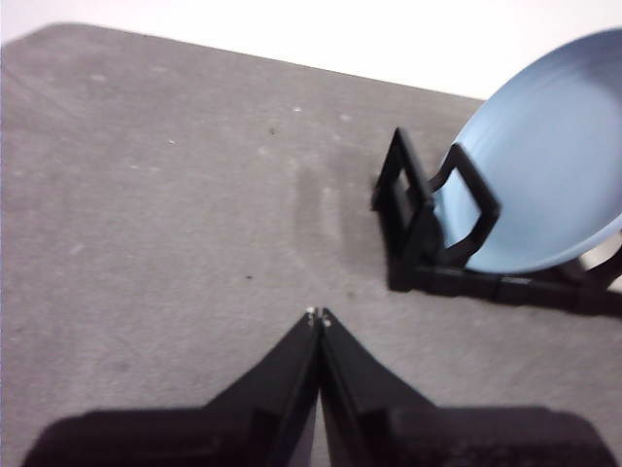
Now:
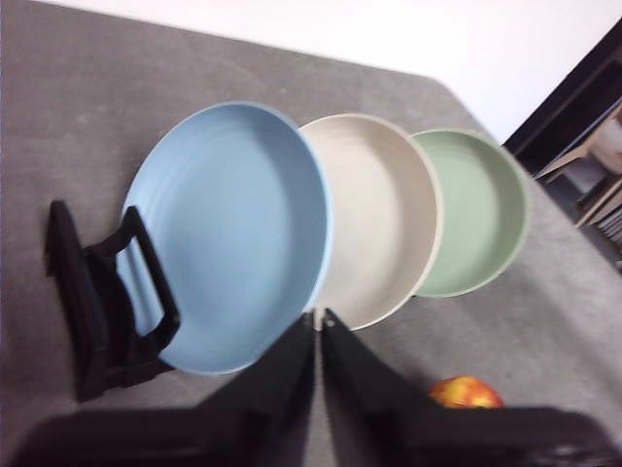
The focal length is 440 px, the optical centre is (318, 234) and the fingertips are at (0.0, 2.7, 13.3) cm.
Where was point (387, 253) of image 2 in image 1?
out of view
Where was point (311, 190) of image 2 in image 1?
out of view
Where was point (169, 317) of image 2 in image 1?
[487, 213]
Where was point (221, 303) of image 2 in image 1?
[535, 227]
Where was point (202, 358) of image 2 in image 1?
[512, 271]
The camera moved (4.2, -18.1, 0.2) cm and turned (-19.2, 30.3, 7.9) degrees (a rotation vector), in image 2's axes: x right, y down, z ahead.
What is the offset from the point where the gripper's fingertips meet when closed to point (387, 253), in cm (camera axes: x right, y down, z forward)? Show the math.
In image 1: out of view, so can't triangulate
Depth ≈ 38.8 cm
Right of the camera = (x - centre x) × depth / focal length = (387 - 318) × 38.8 / 440 = 6.1 cm
Down from the camera = (y - centre y) × depth / focal length = (253 - 234) × 38.8 / 440 = 1.7 cm
Offset = (right, down, depth) - fingertips = (6.1, 1.7, 38.8) - (0.0, 2.7, 13.3) = (6.1, -1.0, 25.5) cm
If I closed now, would that point be between the fingertips? no
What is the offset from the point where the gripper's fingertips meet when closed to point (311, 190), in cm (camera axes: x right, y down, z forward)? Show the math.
In image 1: out of view, so can't triangulate
Depth ≈ 30.8 cm
Right of the camera = (x - centre x) × depth / focal length = (311 - 318) × 30.8 / 440 = -0.5 cm
Down from the camera = (y - centre y) × depth / focal length = (190 - 234) × 30.8 / 440 = -3.1 cm
Offset = (right, down, depth) - fingertips = (-0.5, -3.1, 30.8) - (0.0, 2.7, 13.3) = (-0.5, -5.8, 17.5) cm
If I closed now, would that point be between the fingertips? no
